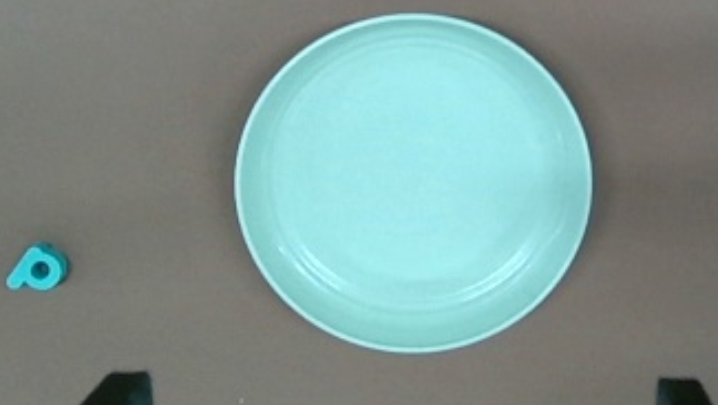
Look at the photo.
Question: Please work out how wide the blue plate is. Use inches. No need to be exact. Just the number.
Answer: 8

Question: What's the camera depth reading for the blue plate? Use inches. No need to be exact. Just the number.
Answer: 20

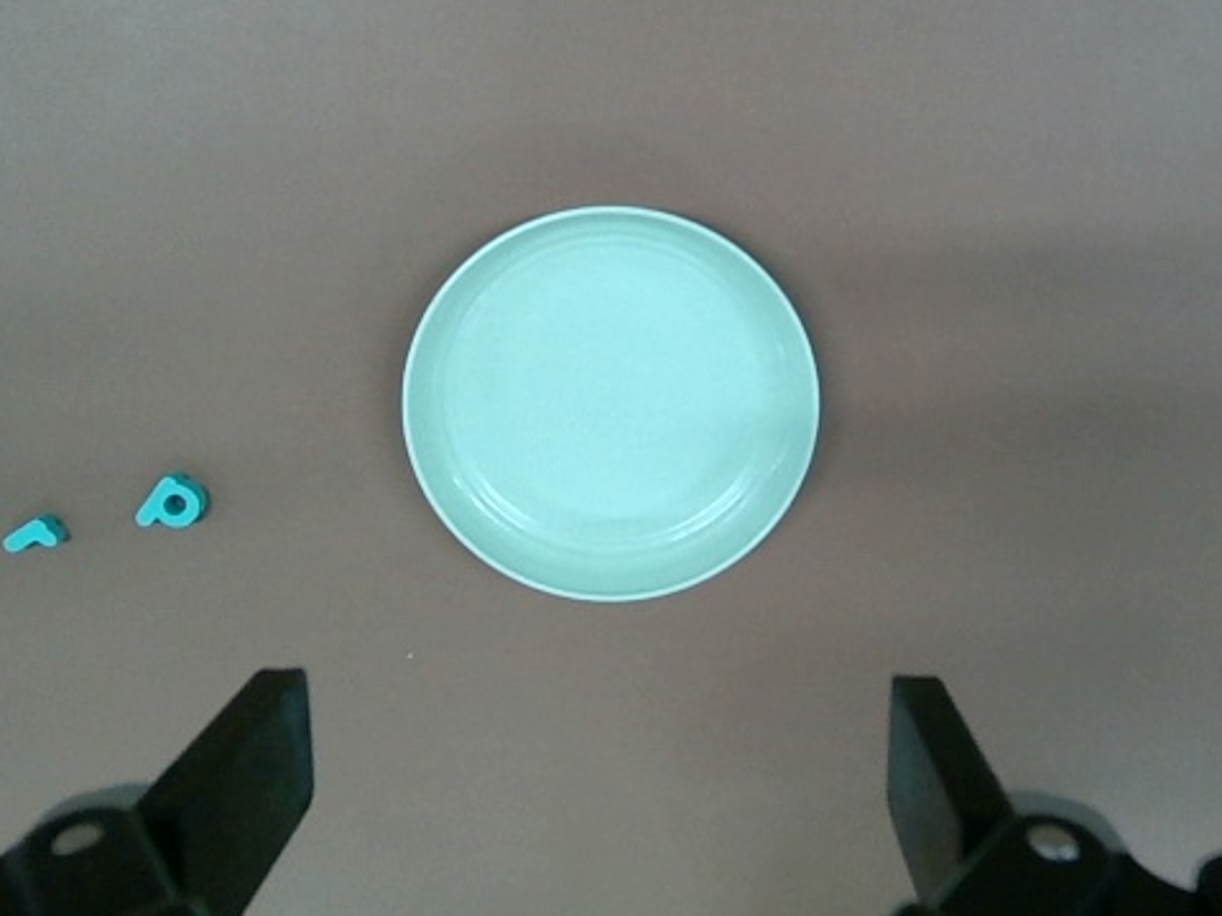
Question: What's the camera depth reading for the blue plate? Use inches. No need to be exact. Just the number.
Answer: 20

